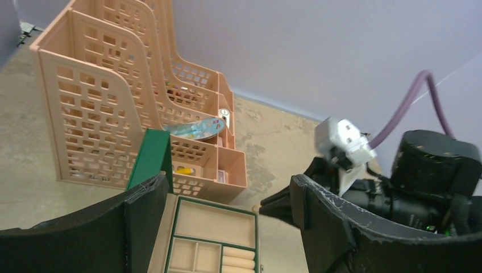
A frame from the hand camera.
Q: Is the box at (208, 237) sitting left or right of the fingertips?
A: Left
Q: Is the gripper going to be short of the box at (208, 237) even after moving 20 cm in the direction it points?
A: No
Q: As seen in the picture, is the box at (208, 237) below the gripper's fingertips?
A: Yes
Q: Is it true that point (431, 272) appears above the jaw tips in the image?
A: No
